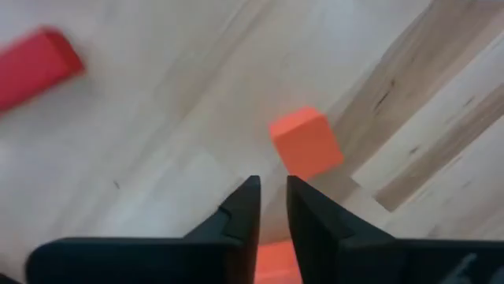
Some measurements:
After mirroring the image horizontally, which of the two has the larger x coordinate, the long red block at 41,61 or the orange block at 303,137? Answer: the long red block
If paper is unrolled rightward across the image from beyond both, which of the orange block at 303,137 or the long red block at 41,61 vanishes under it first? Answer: the long red block
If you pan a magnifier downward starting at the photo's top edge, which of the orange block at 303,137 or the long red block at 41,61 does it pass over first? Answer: the long red block
